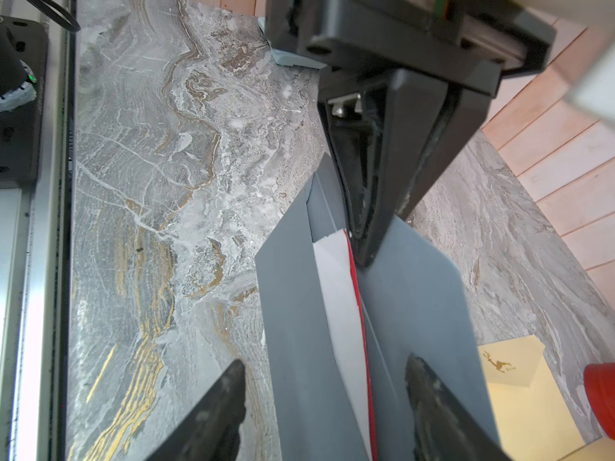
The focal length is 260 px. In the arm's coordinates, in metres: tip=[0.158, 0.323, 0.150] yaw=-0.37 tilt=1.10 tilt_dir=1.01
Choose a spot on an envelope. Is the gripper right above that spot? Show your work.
Envelope: at (538, 431)
Spot straight below the gripper: (268, 397)
Offset right in the image: about 0.295 m
Offset up in the image: about -0.021 m
Image right, in the arm's axes = (cos(yaw), sin(yaw)) = (cos(-0.37), sin(-0.37)) = (0.932, -0.362)
Image up, in the arm's axes = (-sin(yaw), cos(yaw)) = (0.362, 0.932)
Move = offset right * image right + offset up * image up = 0.295 * (0.932, -0.362) + (-0.021) * (0.362, 0.932) = (0.267, -0.126) m
New position = tip + move = (0.158, 0.323) + (0.267, -0.126) = (0.425, 0.197) m
Distance to move = sqrt(0.267^2 + (-0.126)^2) = 0.295 m
Lined up (within 0.02 m)? 0.295 >= 0.02, so no
